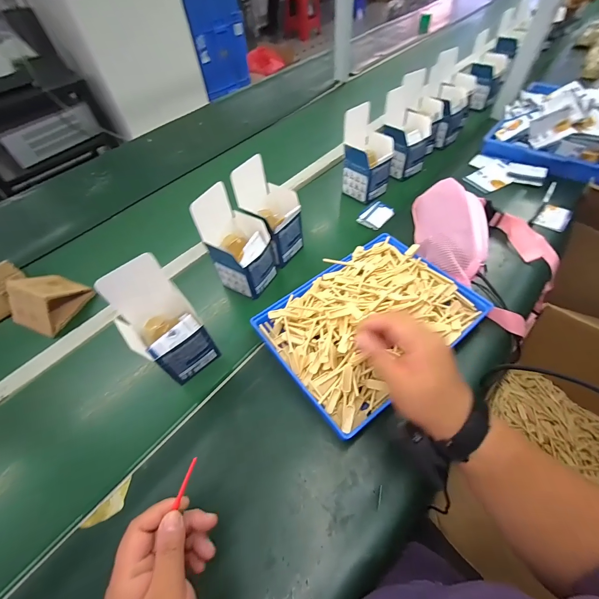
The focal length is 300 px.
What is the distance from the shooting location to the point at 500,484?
31.1cm

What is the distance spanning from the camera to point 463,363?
492mm

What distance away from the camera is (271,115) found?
1.200 metres

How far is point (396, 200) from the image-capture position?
0.798 metres

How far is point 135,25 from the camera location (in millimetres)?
1703

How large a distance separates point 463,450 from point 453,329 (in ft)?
0.697

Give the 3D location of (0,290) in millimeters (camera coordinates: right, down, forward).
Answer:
(-579, -17, 582)

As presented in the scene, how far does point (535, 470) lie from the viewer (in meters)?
0.303

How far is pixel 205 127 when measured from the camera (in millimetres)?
1124

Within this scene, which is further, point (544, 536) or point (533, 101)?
point (533, 101)

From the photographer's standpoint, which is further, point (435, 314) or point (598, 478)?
point (598, 478)

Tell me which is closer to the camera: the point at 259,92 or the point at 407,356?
the point at 407,356

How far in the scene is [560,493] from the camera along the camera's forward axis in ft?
0.944

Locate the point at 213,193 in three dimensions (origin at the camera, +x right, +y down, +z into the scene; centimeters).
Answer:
(-14.2, -17.5, 49.7)

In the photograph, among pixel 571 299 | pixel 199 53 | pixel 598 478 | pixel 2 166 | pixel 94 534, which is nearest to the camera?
pixel 94 534

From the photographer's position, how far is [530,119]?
71.8cm

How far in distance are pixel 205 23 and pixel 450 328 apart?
2.463m

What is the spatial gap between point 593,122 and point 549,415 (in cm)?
72.4

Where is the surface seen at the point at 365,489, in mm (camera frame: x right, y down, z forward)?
(84, 239, 379)

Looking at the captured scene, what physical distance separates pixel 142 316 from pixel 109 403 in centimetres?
79.9

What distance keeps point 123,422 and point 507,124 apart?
1.576 meters

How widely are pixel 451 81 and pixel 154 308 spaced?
1019 millimetres

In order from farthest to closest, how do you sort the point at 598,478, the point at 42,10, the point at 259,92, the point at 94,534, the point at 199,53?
the point at 199,53
the point at 42,10
the point at 259,92
the point at 598,478
the point at 94,534
